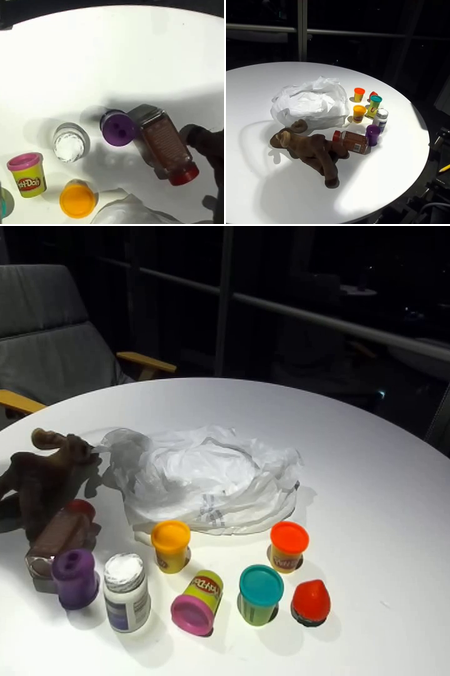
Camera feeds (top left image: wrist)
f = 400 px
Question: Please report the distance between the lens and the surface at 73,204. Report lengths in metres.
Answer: About 0.561 m

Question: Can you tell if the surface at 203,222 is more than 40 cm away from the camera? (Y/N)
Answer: Y

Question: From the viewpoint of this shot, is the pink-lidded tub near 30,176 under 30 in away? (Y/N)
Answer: Y

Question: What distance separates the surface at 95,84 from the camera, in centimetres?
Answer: About 60.4 cm

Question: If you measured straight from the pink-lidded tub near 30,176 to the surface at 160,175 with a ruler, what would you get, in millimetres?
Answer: About 196 mm

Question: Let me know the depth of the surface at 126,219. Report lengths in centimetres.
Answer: About 59.6 cm

